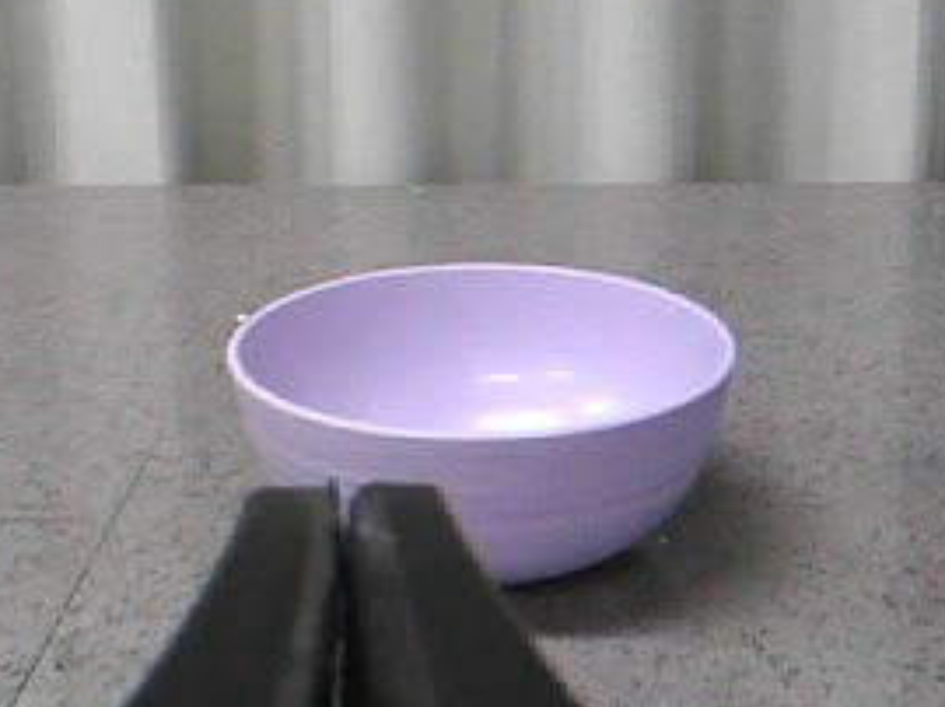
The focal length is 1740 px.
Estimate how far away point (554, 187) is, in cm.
85.1
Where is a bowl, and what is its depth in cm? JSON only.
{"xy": [547, 393], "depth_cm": 51.5}
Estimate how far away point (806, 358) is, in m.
0.610
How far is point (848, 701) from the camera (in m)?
0.397
